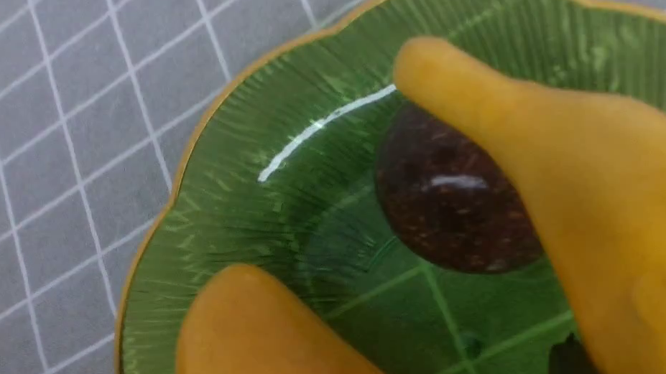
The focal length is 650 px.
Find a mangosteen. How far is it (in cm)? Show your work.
Location: (449, 202)
Edges: (379, 147), (528, 263)
Size in the image = sqrt((528 - 379)**2 + (263 - 147)**2) = 189 px
Real size ~ 6.4 cm
Depth = focal length * real size / size in the image = 650 * 6.4 / 189 = 22.0 cm
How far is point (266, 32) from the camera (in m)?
0.316
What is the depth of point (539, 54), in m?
0.229
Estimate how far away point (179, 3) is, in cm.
34.3
